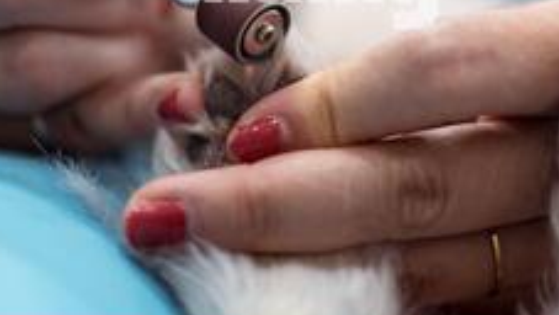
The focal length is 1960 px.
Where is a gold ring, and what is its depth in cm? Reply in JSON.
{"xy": [496, 264], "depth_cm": 38.5}
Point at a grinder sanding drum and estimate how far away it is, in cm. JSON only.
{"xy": [242, 20], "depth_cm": 37.0}
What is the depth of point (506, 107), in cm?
37.3
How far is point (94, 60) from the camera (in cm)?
42.6
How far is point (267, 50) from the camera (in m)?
0.380
